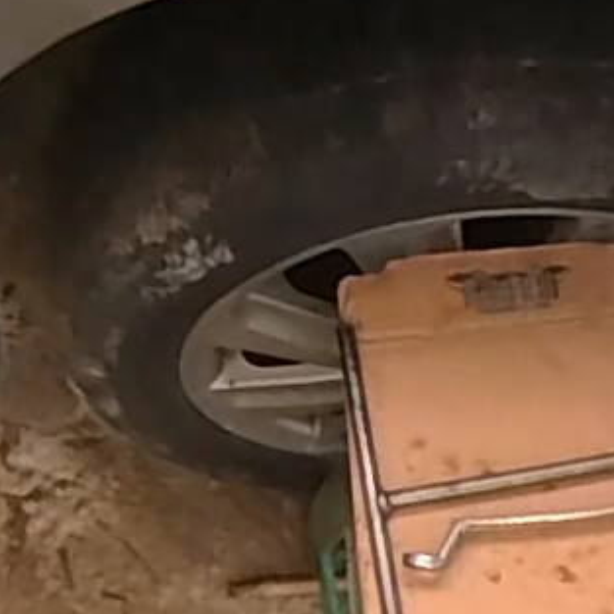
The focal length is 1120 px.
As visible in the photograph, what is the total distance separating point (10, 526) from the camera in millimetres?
1049

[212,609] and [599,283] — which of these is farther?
[212,609]

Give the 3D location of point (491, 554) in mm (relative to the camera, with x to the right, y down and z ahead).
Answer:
(94, 124, 576)

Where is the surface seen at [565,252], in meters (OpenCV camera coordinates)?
(0.148, -0.031, 0.633)

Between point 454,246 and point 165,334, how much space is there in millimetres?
193

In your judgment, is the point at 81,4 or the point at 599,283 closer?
the point at 81,4

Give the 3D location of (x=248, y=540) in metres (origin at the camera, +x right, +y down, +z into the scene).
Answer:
(-0.052, 0.210, 1.054)

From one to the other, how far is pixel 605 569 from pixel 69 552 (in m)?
0.60

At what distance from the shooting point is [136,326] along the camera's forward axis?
706 millimetres

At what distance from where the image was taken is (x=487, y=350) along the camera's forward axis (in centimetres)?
61.9

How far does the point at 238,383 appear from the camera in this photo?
2.730ft

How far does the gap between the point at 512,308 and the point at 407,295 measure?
0.197ft

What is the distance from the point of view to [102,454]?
1.07 metres

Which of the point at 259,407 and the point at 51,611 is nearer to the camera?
the point at 259,407

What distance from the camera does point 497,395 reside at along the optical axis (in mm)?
609

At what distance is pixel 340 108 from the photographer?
57.5 centimetres

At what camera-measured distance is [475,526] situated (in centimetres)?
57.2

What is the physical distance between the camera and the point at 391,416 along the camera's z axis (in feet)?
1.99

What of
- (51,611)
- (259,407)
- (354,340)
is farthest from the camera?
(51,611)

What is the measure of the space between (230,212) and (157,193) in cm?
4.6

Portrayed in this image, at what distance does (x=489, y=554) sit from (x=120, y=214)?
10.78 inches

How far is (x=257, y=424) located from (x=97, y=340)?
0.661 feet

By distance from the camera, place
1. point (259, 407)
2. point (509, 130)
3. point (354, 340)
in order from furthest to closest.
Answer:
point (259, 407)
point (354, 340)
point (509, 130)
